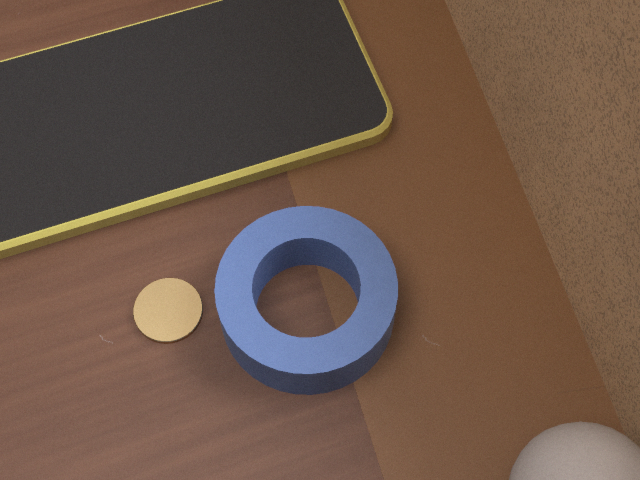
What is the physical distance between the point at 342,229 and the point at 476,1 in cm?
9.2

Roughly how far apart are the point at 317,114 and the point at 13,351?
0.403 feet

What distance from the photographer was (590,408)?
0.985 feet

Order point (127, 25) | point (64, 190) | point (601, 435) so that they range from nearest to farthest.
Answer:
1. point (601, 435)
2. point (64, 190)
3. point (127, 25)

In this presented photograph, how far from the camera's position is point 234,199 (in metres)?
0.333

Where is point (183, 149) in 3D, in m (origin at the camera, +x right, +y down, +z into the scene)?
(-0.045, -0.030, 0.331)

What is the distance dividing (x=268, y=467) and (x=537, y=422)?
0.262 feet

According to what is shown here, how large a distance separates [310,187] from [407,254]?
0.040 meters

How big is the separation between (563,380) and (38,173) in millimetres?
177

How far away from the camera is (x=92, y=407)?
30.2 centimetres

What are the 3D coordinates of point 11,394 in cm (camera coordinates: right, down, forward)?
(-9.2, 4.6, 30.4)

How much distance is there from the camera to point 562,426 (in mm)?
269

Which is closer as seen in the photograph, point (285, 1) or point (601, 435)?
point (601, 435)

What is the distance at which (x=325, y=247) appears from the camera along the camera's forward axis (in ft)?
1.011

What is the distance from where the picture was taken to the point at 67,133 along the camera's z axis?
334 mm

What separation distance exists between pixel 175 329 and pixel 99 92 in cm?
8.8

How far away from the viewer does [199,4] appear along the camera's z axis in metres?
0.369

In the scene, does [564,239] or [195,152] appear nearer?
[564,239]

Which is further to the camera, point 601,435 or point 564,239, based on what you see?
point 564,239

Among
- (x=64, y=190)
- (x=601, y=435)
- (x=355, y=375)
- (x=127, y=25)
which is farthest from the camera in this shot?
(x=127, y=25)

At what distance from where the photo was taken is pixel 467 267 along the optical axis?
0.321 metres

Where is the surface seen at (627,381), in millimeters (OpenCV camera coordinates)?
(86, 40, 285)

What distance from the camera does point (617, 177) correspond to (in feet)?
0.848
